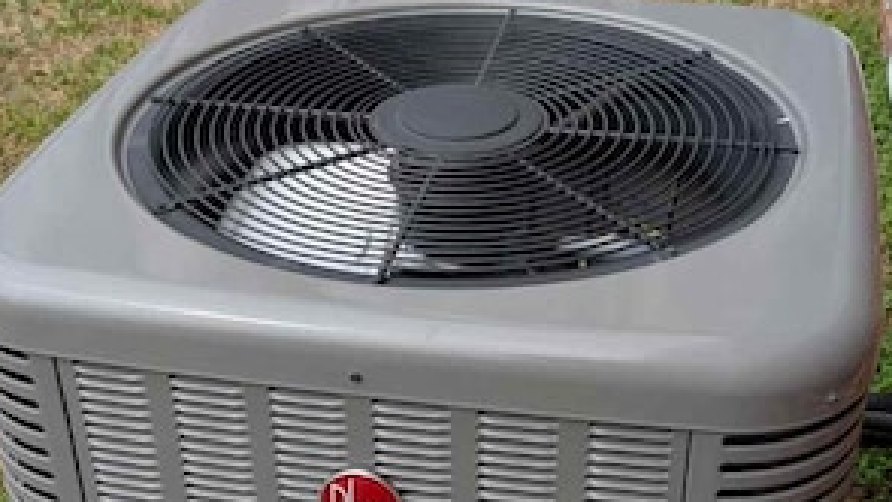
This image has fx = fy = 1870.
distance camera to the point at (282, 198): 1.63 m
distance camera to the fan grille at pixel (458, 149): 1.65 m
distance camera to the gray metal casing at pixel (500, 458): 1.45 m
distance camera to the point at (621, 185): 1.62 m
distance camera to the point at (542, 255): 1.52 m
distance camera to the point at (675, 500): 1.43 m
